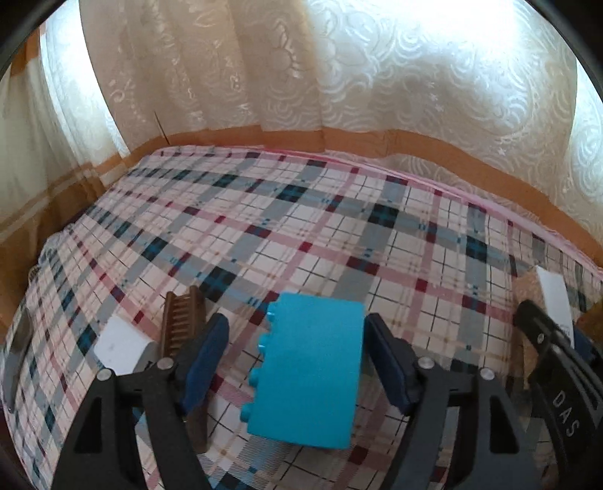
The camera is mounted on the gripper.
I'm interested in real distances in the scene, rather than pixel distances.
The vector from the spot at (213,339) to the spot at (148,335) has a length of 79 mm.
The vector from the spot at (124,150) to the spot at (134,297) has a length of 416 mm.
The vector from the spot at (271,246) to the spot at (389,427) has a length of 139 mm.
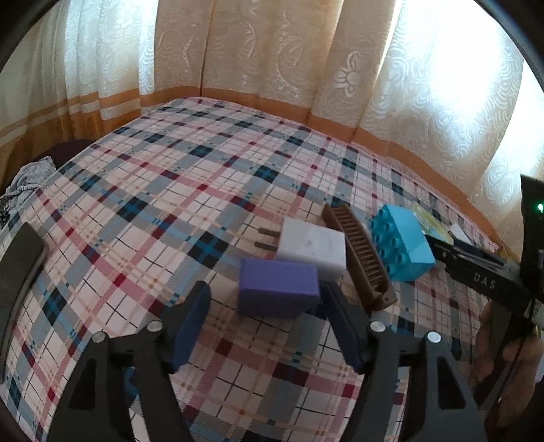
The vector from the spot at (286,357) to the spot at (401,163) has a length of 385 mm.
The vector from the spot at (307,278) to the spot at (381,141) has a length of 319 mm.
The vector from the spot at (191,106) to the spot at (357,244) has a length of 364 mm.
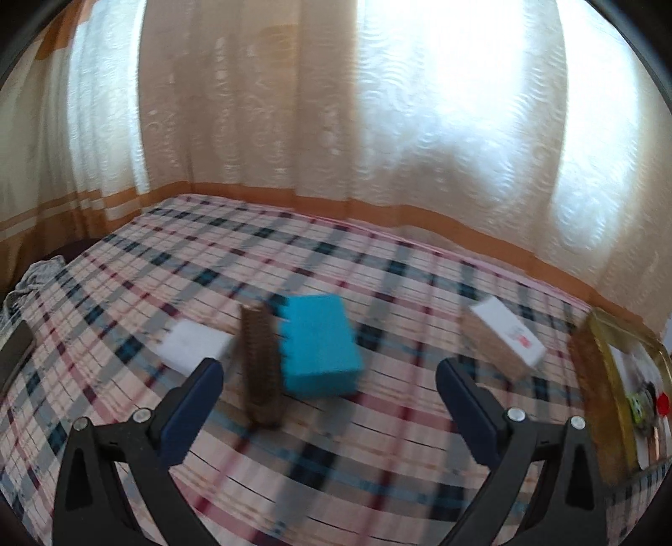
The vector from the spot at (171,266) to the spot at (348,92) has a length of 285 mm.
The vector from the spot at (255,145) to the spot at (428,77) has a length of 262 mm.
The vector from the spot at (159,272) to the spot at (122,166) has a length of 439 mm.
